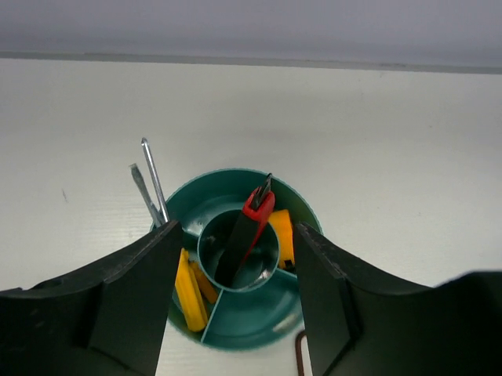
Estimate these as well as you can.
Quick sanity check: is the organiser at (252, 312) closer than 220 mm to the end effector tips? Write 1 for yes and 0 for no. -> 1
Sideways, where's the hex key at (299, 354) compared to the fingertips? Use a full sentence. -> The side offset from the fingertips to the hex key at (299, 354) works out to 59 mm right.
Left of the end effector or right of it, where's the yellow tape measure at (282, 235)? Use a full sentence. -> To bring the tool in line with the yellow tape measure at (282, 235), nudge it right.
How far is the yellow tape measure at (282, 235) in front of your fingers, counting only the gripper's forward direction? Use a full sentence. -> The fingertips would come level with the yellow tape measure at (282, 235) after a forward move of 60 mm.
